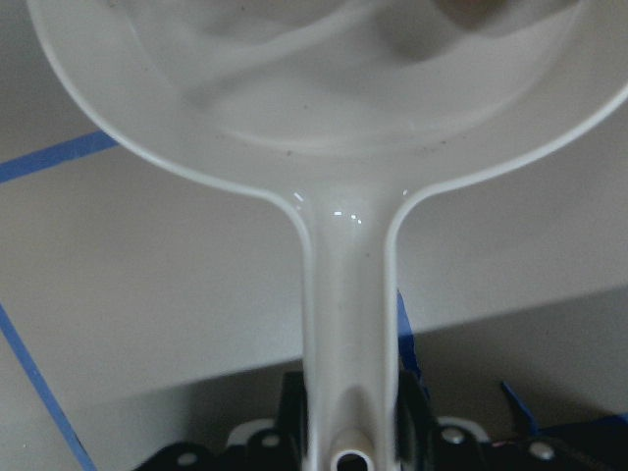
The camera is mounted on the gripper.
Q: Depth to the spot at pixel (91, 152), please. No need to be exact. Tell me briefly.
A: Close to 24 centimeters.
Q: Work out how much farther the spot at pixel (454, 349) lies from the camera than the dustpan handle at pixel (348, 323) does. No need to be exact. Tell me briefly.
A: 11 centimeters more distance.
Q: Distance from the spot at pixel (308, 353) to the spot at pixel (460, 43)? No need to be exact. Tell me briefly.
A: They're about 14 centimeters apart.
